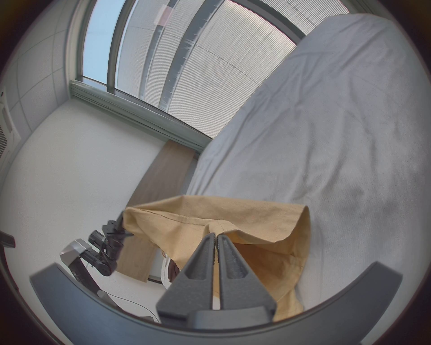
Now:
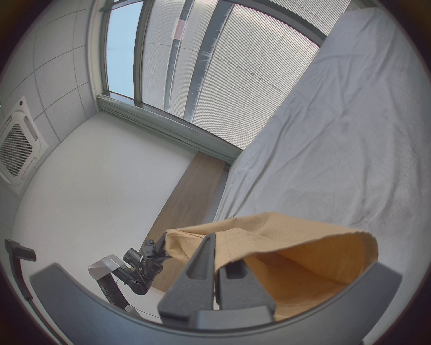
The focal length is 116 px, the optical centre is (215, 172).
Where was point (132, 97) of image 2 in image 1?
[105, 82]
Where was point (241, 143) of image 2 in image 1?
[213, 132]
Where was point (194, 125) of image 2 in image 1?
[167, 114]
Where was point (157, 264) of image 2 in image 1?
[118, 241]
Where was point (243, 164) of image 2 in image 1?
[211, 152]
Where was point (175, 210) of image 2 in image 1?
[144, 197]
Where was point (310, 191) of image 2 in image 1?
[259, 172]
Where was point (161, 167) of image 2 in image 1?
[131, 155]
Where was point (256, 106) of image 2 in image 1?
[227, 97]
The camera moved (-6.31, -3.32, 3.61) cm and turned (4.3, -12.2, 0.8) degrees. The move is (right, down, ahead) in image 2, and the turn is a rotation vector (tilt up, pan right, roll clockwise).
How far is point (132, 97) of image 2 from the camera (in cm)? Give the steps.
In image 1: (105, 82)
Lens distortion: too large to triangulate
Estimated depth ≈ 137.1 cm
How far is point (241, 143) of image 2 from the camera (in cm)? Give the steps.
In image 1: (213, 132)
Lens distortion: small
With the camera's turn undone = (213, 132) rotated by (-4.3, 12.2, -0.8) degrees = (237, 141)
Shift in x = 237 − 241 = -4 px, too small to triangulate
Estimated depth ≈ 135.2 cm
